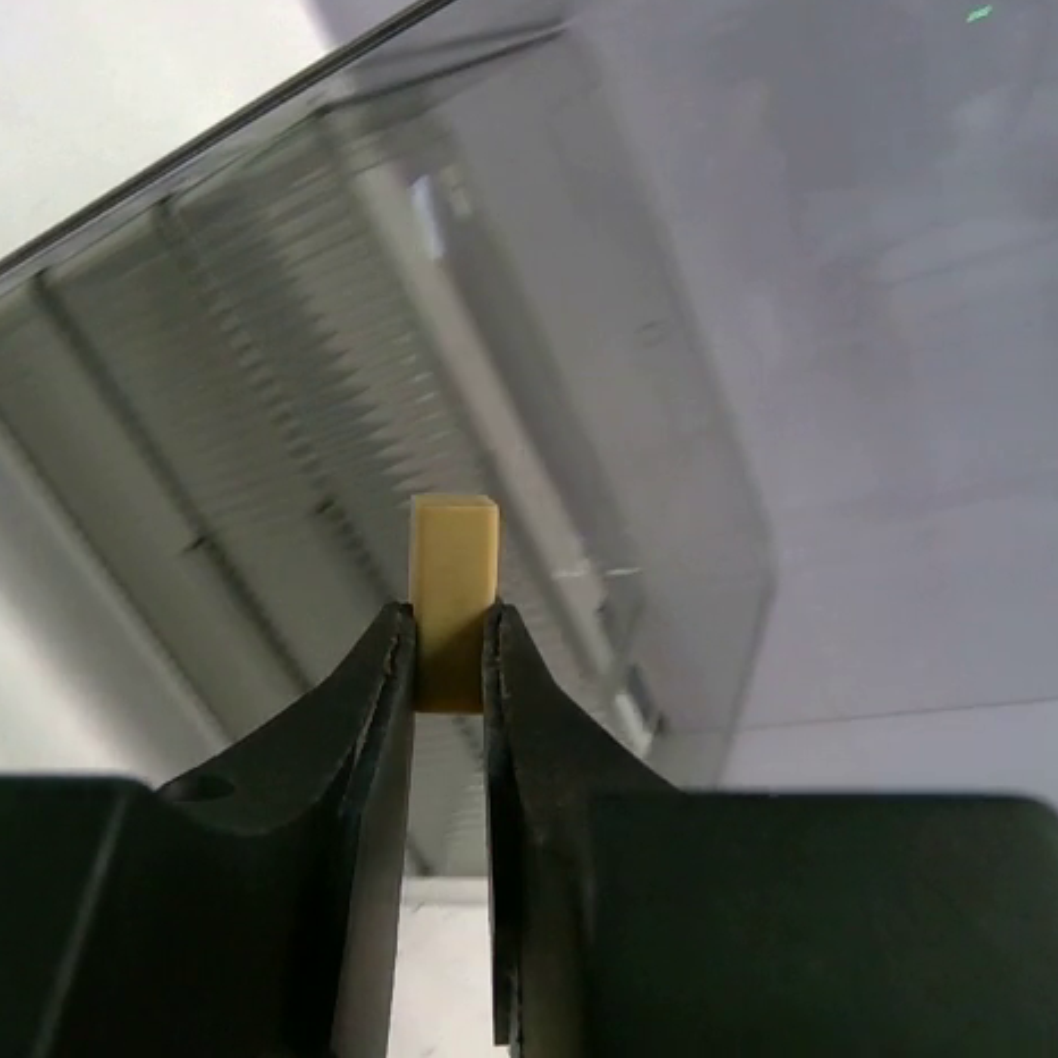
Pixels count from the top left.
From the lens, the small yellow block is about 13.6 centimeters away.
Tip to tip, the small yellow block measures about 3.3 centimeters.
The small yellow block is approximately 1.2 centimeters in width.
